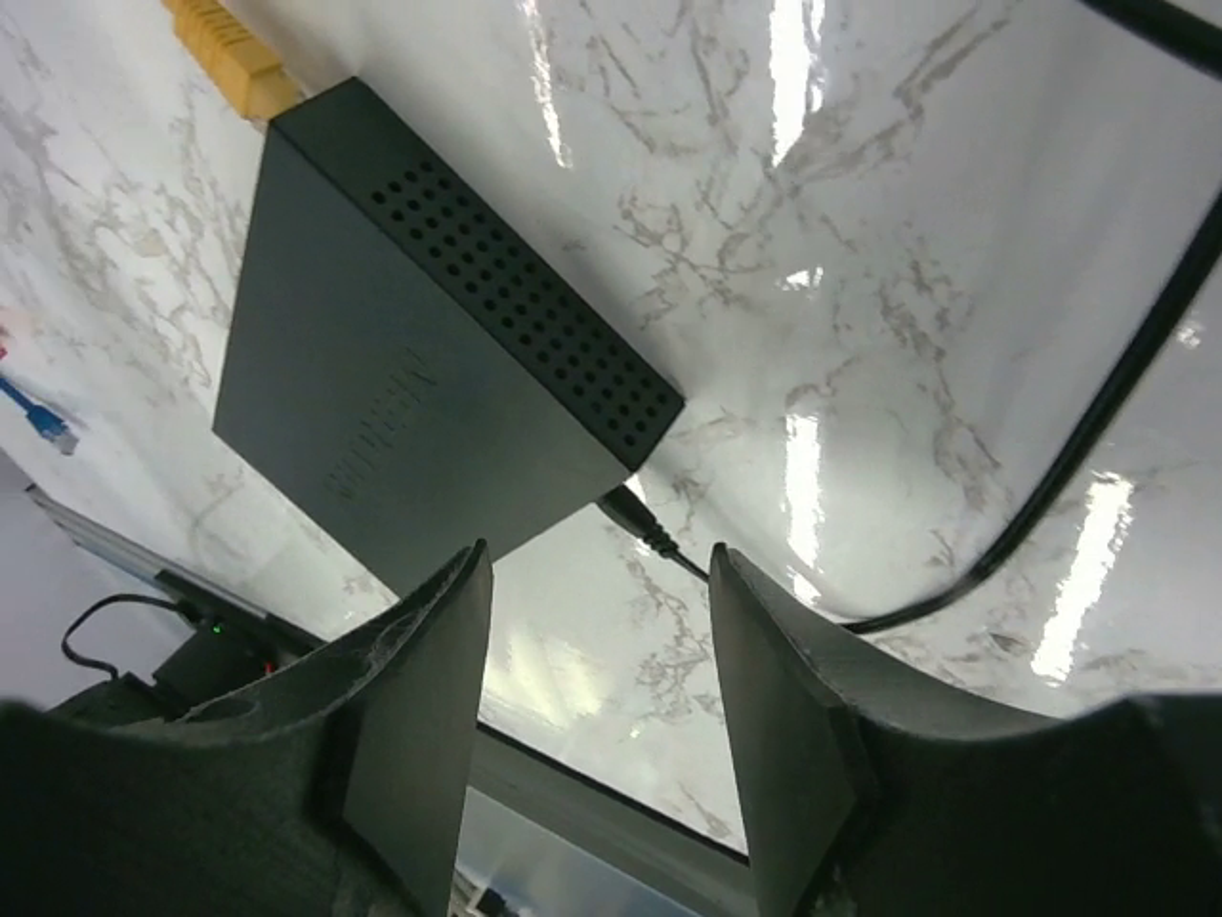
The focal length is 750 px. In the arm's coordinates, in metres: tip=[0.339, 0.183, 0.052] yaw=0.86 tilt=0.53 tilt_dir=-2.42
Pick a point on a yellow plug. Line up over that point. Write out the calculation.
Yellow plug: pixel (243, 67)
Going straight down, the gripper lands at: (693, 430)
Offset right in the image ≈ -0.098 m
Offset up in the image ≈ 0.070 m
Image right, in the arm's axes = (cos(yaw), sin(yaw)) = (cos(0.86), sin(0.86)) = (0.652, 0.758)
Image up, in the arm's axes = (-sin(yaw), cos(yaw)) = (-0.758, 0.652)
Move = offset right * image right + offset up * image up = -0.098 * (0.652, 0.758) + 0.070 * (-0.758, 0.652) = (-0.117, -0.029) m
Goal = tip + move = (0.339, 0.183) + (-0.117, -0.029) = (0.222, 0.154) m
Distance to move = sqrt((-0.117)^2 + (-0.029)^2) = 0.121 m
Lined up before the move (within 0.02 m)? 0.121 >= 0.02, so no
